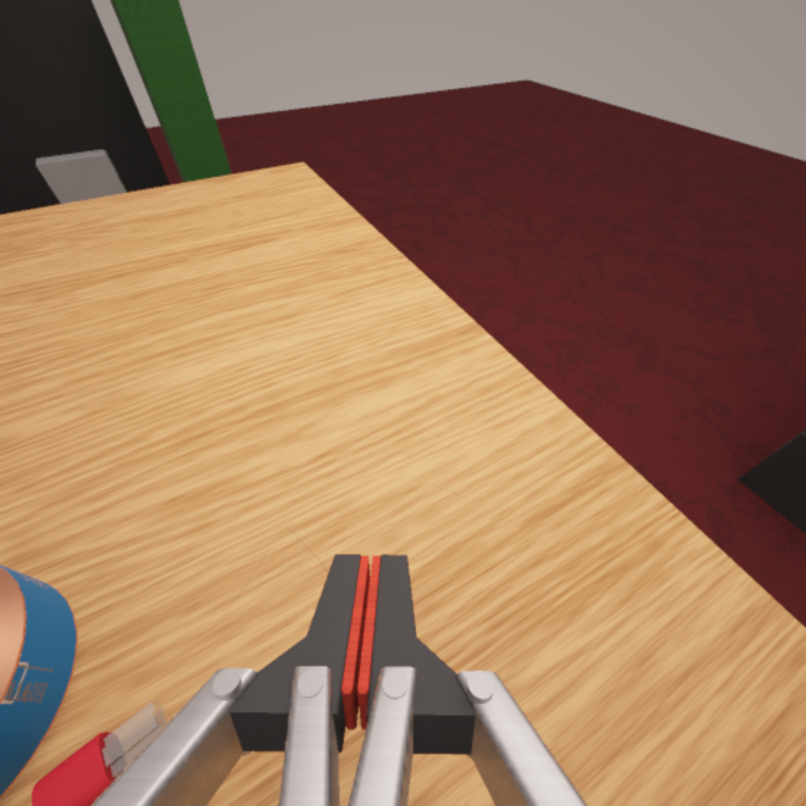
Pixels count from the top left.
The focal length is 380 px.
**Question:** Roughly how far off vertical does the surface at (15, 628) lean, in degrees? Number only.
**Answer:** 44

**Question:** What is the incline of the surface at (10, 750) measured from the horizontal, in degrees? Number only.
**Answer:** 90

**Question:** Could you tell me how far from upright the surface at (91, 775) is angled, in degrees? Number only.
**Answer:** 88

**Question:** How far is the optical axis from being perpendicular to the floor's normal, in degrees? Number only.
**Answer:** 50

